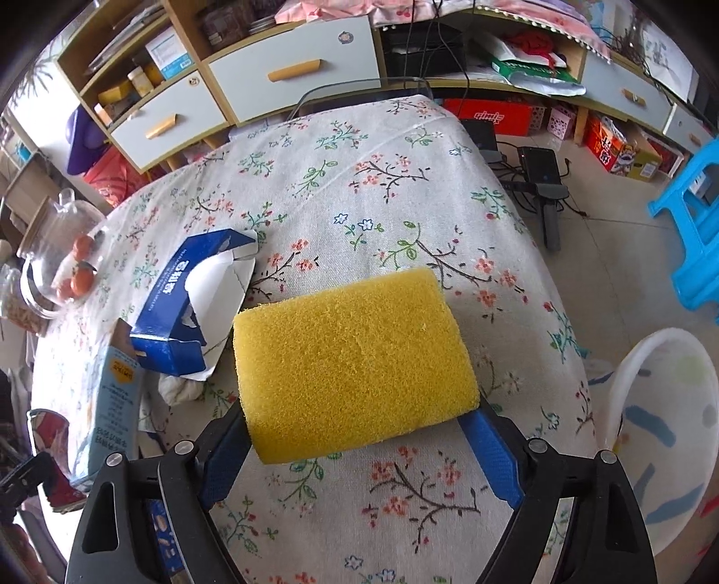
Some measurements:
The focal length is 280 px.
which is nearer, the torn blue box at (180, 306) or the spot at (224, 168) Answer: the torn blue box at (180, 306)
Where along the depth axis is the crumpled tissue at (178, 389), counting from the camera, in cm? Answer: 12.8 centimetres
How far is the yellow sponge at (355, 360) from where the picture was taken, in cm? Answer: 9.3 centimetres
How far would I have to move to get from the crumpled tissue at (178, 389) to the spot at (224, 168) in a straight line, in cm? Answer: 21.9 centimetres
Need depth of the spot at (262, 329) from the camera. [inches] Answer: 3.8 inches
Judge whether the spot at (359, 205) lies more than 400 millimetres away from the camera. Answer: no
